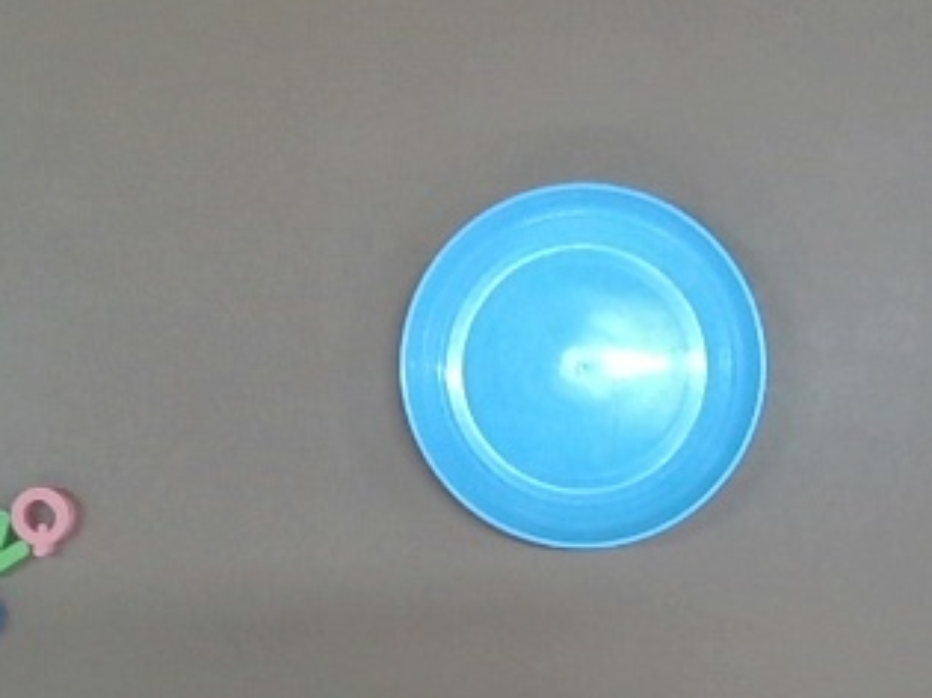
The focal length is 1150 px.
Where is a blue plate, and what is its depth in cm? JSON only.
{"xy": [584, 332], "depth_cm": 64.1}
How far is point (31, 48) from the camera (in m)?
0.641
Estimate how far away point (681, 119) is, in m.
0.644
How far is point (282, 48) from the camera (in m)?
0.642
